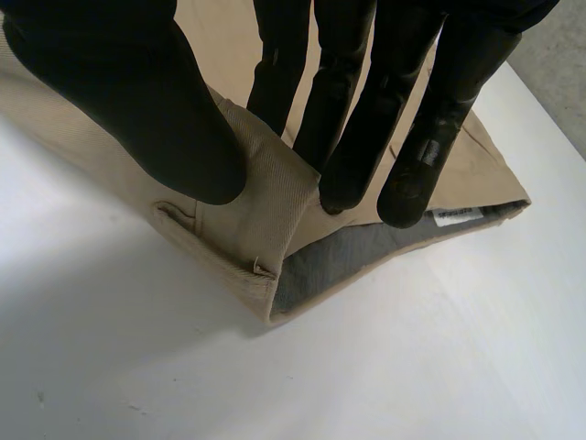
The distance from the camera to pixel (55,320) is 0.134m.
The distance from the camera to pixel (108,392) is 0.132m.
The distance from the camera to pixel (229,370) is 0.155m.
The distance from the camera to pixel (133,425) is 0.131m.
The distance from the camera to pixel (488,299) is 0.271m.
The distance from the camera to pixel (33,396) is 0.123m.
